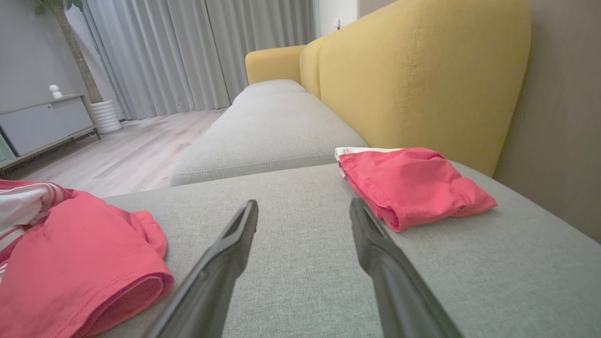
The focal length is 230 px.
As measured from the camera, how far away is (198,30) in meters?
2.990

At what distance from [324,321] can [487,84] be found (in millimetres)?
589

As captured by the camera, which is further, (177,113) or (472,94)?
(177,113)

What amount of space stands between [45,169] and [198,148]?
2115 mm

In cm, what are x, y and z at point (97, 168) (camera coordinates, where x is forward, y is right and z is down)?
(168.0, -152.0, -14.4)

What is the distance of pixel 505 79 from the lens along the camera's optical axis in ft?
1.579

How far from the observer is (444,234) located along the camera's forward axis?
0.800 ft

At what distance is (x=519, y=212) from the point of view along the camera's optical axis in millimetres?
274

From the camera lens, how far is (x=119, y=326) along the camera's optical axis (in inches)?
7.11

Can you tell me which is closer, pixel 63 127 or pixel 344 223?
pixel 344 223

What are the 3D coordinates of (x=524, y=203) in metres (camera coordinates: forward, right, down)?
(0.293, 0.293, 0.021)

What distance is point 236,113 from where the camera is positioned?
102.1 centimetres

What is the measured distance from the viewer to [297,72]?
2519 millimetres

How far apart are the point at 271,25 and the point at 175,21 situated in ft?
4.060

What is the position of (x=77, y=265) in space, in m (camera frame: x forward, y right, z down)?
(0.197, -0.199, 0.070)

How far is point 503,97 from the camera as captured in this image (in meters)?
0.502

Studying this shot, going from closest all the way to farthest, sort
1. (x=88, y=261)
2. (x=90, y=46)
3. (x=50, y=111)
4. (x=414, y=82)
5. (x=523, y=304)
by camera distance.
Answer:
(x=523, y=304), (x=88, y=261), (x=414, y=82), (x=50, y=111), (x=90, y=46)

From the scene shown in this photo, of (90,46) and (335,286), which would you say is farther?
(90,46)

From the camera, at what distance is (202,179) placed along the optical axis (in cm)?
57.5

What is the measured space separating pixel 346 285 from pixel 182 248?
0.178 meters

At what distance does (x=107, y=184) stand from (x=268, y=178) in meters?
1.511

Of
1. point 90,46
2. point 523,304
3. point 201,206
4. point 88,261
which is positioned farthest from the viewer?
point 90,46

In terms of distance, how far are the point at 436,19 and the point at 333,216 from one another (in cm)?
45.3
